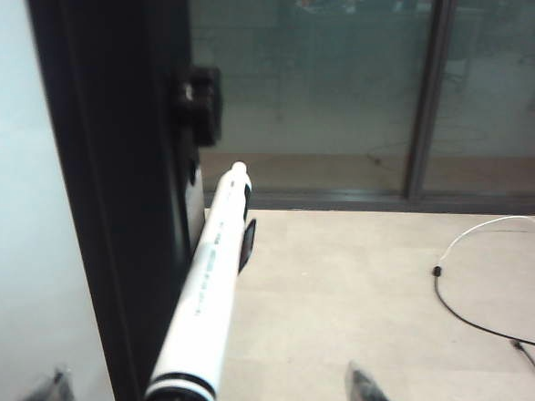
Sideways move to line up with the black knob seen at (200,93), please. Measure in cm.
My estimate is 0.5 cm to the left.
Is the black knob seen at (200,93) still farther away than 2 cm along the line the tool tip is pointing? Write 1 for yes and 0 for no.
1
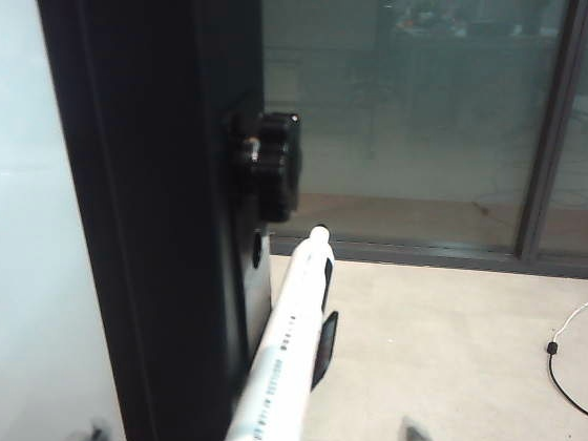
Is the black knob seen at (270,160) still farther away than 1 cm along the line the tool tip is pointing? Write 1 for yes and 0 for no.
1
